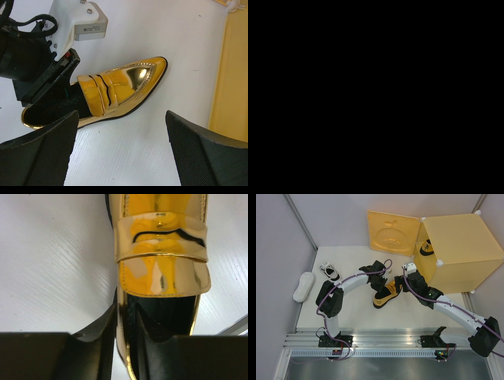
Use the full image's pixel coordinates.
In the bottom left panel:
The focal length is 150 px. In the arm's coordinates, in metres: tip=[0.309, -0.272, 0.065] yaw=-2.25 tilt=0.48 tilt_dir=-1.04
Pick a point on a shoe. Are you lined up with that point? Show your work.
Shoe: at (162, 251)
Where the gripper would land: (124, 306)
Offset right in the image ≈ 0.023 m
Offset up in the image ≈ 0.058 m
Image right, in the arm's axes = (cos(yaw), sin(yaw)) = (cos(-2.25), sin(-2.25)) = (-0.628, -0.778)
Image up, in the arm's axes = (-sin(yaw), cos(yaw)) = (0.778, -0.628)
Move = offset right · image right + offset up · image up = 0.023 · (-0.628, -0.778) + 0.058 · (0.778, -0.628) = (0.031, -0.054) m
Goal = tip + move = (0.309, -0.272) + (0.031, -0.054) = (0.340, -0.326) m
Distance to move = √(0.031² + (-0.054)²) = 0.062 m
Lined up (within 0.02 m)? 0.062 ≥ 0.02, so no
